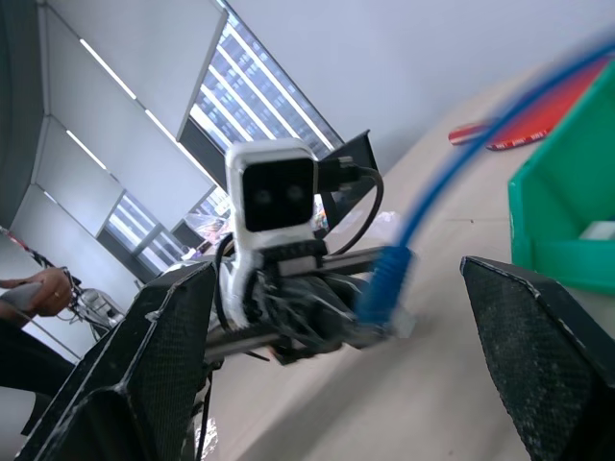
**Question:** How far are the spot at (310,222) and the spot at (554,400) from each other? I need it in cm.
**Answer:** 16.9 centimeters

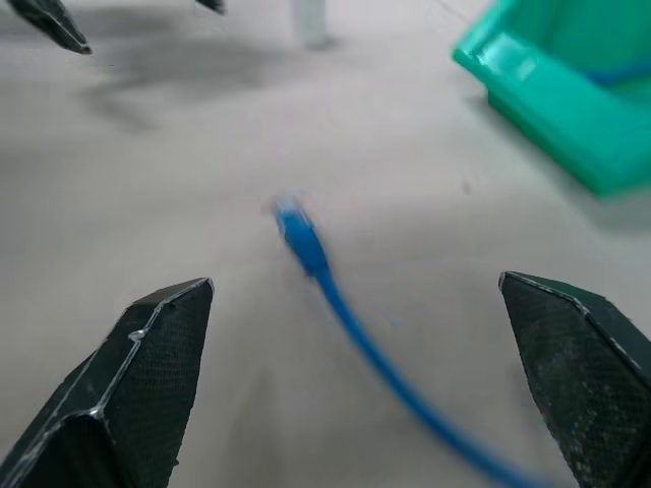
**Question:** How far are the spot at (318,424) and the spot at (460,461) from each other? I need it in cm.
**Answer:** 3.7 centimeters

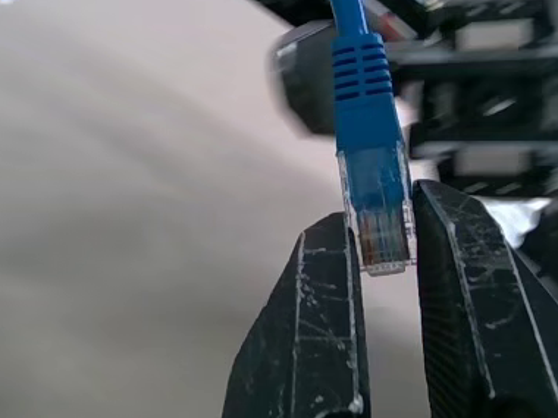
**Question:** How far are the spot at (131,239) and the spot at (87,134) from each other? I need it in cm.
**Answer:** 7.2 centimeters

